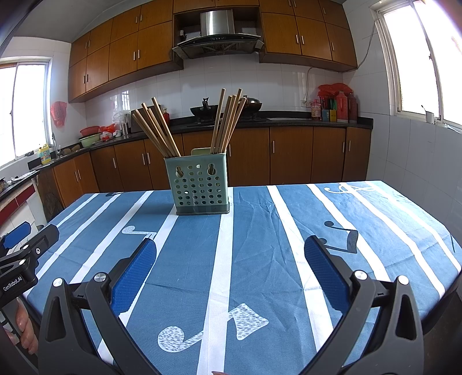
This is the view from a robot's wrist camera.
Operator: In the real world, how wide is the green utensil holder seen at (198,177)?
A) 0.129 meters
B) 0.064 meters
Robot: A) 0.129 meters
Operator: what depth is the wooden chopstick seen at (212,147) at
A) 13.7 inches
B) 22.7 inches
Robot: A) 13.7 inches
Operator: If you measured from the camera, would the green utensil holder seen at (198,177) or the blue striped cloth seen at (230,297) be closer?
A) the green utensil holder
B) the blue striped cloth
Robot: B) the blue striped cloth
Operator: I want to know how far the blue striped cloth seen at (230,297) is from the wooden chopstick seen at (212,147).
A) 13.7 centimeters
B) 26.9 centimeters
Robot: B) 26.9 centimeters
